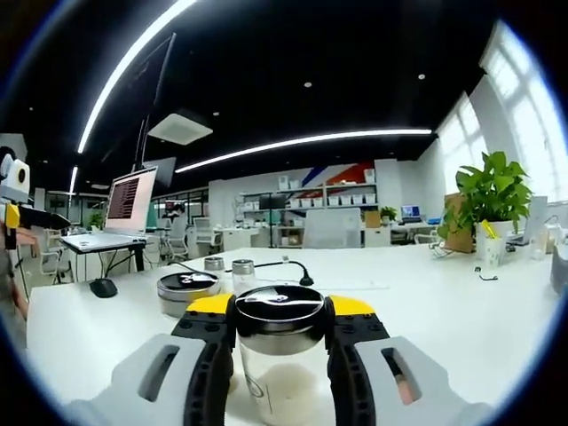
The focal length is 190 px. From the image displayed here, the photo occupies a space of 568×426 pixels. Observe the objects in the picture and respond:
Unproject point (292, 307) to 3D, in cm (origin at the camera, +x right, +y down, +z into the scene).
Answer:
(0.5, 4.7, 8.4)

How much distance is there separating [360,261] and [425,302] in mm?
422

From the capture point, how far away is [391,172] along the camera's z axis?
4.419m

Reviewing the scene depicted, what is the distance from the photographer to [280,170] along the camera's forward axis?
19.027ft

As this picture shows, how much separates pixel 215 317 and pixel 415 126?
4.538 metres

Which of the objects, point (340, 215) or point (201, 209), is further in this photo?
point (201, 209)

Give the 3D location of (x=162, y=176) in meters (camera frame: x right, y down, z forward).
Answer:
(-1.207, -0.368, 1.596)

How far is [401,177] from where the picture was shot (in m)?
4.278

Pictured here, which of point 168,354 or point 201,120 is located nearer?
point 168,354

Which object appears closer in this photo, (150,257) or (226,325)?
(226,325)

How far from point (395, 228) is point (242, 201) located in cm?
421.2

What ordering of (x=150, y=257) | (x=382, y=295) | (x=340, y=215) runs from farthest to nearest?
(x=150, y=257) → (x=340, y=215) → (x=382, y=295)

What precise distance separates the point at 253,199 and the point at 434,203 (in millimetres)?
4934

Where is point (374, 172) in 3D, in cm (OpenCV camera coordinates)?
(251.5, -109.3, 461.5)

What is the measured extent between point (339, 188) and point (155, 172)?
4912 millimetres

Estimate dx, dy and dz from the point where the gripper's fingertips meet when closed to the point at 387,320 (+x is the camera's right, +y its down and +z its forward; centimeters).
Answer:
(15.8, 11.9, 10.1)

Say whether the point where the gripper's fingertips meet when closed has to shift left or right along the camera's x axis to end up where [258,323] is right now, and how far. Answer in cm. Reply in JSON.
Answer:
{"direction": "left", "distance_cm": 2.2}

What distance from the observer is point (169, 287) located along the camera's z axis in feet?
0.375

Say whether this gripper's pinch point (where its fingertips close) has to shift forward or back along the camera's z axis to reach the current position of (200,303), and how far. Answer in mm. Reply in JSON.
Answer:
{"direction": "back", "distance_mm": 42}

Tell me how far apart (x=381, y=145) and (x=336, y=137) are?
1.688 meters

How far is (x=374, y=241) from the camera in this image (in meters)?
2.523

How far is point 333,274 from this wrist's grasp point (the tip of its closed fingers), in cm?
44.4

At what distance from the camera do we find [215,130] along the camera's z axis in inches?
127.35

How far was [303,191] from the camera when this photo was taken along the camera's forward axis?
5425mm

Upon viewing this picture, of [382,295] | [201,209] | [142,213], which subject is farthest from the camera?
[201,209]

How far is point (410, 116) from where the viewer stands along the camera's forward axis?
8.789 ft

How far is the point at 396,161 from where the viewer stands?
4.376 meters
